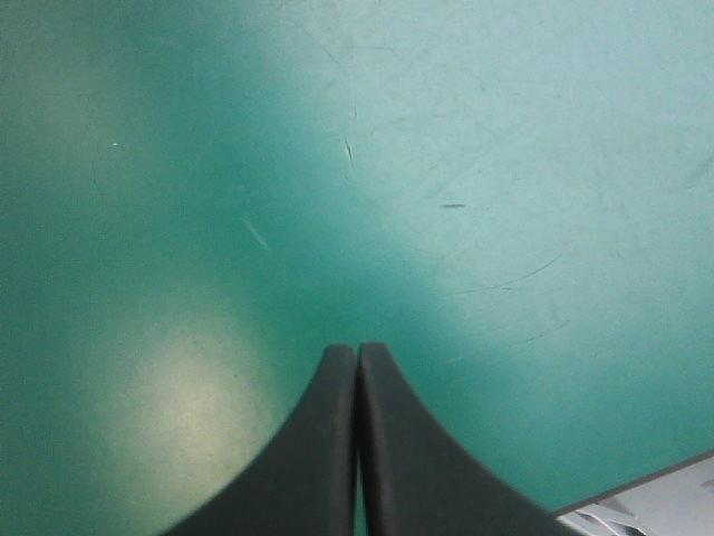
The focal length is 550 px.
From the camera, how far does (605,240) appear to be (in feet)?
0.736

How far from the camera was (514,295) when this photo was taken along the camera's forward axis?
0.226 m

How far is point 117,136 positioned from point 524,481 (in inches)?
8.77

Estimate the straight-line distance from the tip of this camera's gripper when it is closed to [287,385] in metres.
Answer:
0.117

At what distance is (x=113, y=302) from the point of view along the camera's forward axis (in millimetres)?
238

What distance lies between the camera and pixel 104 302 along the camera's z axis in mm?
239

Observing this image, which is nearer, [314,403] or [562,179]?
[314,403]

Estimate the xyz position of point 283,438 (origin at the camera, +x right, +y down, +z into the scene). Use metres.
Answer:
(-0.010, 0.029, 0.081)

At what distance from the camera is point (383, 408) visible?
3.49 inches

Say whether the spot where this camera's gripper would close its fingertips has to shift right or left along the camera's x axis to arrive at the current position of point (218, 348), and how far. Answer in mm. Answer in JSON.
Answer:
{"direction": "left", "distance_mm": 58}

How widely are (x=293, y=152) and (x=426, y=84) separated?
0.064 m

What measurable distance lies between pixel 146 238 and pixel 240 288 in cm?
4.7

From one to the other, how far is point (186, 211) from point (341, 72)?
0.296ft

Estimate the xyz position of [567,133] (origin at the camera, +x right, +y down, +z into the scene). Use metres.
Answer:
(0.089, -0.044, 0.229)

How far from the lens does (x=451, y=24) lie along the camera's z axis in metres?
0.237

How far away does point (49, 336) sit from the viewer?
23.9 cm

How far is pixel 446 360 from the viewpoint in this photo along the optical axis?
0.740 ft

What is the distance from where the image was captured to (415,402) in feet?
0.298

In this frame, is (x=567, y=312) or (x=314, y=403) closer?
(x=314, y=403)

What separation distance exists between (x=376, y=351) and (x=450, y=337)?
4.78 inches

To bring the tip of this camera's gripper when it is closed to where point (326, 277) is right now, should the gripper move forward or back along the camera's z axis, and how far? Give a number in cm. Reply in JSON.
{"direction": "forward", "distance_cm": 11.2}

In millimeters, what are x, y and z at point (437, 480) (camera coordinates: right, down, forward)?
(11, 30, 69)

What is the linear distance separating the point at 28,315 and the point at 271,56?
154mm

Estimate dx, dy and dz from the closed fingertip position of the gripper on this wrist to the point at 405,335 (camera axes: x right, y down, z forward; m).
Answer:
(0.020, 0.008, 0.108)
